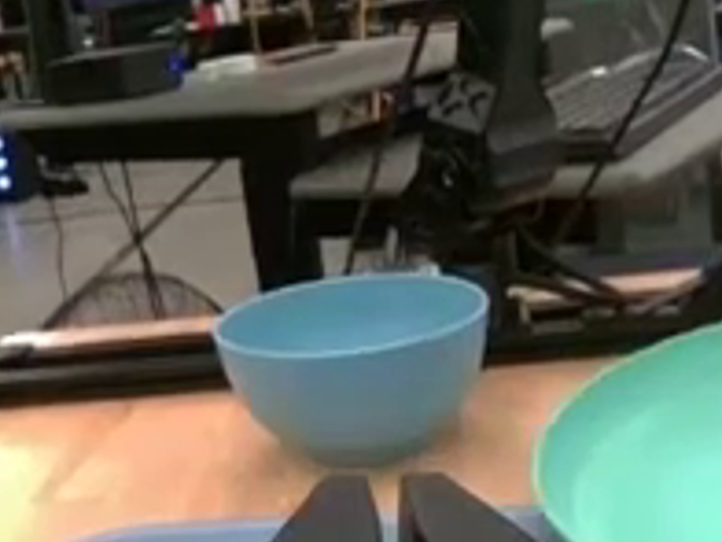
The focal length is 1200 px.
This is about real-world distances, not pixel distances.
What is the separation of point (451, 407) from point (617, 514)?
0.563 feet

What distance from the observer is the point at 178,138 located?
1253 millimetres

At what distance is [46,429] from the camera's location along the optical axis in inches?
30.54

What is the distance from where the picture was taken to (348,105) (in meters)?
1.25

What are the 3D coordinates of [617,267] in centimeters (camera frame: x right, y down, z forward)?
(20.1, -0.2, 96.9)

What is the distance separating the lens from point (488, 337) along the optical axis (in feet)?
2.61

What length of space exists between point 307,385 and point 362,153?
638mm

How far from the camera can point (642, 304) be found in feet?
2.68

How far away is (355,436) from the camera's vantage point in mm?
640

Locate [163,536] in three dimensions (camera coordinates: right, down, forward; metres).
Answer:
(-0.094, 0.126, 0.556)

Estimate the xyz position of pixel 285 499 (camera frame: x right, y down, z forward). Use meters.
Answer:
(-0.041, 0.121, 0.630)

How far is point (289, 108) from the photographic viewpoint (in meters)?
1.18

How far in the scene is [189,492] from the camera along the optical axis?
0.65 meters

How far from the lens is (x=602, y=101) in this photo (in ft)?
3.80
